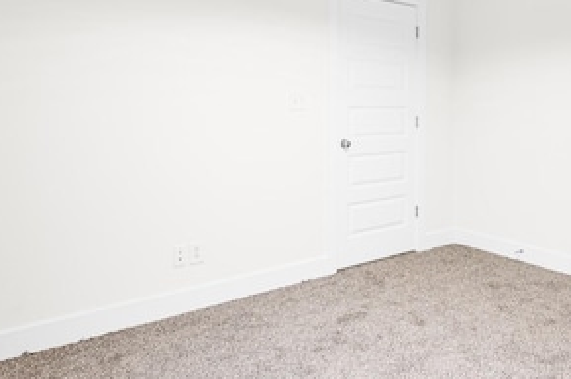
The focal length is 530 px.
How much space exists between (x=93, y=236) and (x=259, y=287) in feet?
3.52

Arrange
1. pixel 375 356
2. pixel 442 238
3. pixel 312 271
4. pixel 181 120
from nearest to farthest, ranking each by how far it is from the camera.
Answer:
pixel 375 356, pixel 181 120, pixel 312 271, pixel 442 238

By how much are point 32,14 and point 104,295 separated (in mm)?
1502

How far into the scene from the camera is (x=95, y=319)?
3.15 meters

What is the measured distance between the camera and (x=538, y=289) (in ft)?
11.2

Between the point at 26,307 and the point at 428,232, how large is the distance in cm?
285

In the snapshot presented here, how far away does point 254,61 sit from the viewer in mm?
3406

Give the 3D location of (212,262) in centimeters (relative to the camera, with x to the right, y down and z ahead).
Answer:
(-40, 41, 346)

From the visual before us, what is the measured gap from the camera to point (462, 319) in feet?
9.99

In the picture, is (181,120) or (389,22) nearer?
(181,120)

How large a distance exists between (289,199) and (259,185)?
0.82ft

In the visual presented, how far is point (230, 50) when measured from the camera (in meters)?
3.32

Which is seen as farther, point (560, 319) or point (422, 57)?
point (422, 57)

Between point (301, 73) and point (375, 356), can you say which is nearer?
point (375, 356)

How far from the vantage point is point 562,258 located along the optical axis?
12.1 feet

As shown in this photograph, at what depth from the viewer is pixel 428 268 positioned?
397 centimetres

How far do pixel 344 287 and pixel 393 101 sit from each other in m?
1.47

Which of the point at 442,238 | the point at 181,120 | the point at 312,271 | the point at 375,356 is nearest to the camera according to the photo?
the point at 375,356

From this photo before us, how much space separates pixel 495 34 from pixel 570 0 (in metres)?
0.69

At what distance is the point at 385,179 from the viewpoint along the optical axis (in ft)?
13.6

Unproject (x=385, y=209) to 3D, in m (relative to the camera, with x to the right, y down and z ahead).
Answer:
(0.81, 0.14, 4.17)

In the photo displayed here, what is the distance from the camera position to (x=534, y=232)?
389 cm

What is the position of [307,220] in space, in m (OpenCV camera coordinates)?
(0.18, 0.20, 3.78)
